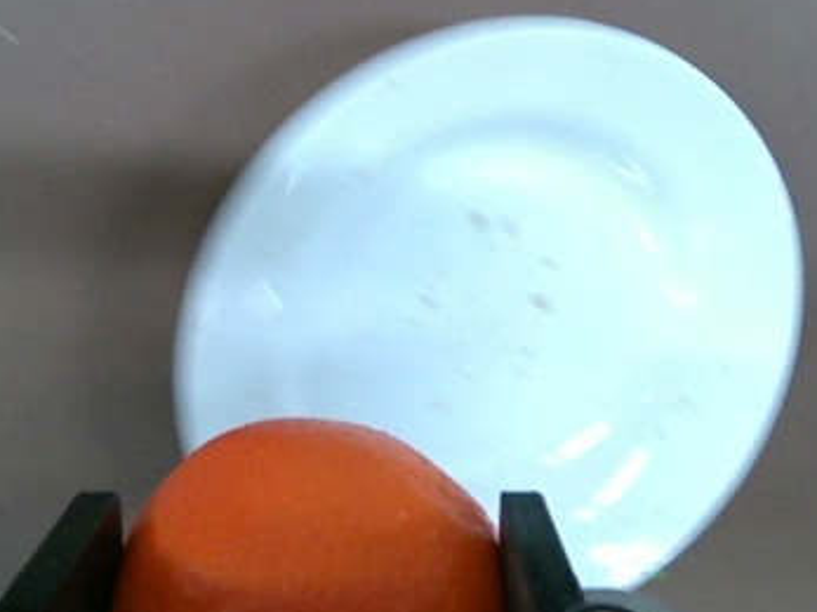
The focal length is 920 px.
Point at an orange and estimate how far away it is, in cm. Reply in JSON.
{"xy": [314, 587], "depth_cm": 12.6}
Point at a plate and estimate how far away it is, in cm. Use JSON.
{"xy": [512, 253], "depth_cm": 33.2}
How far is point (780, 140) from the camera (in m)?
0.361
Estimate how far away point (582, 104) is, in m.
0.307
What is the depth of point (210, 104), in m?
0.292
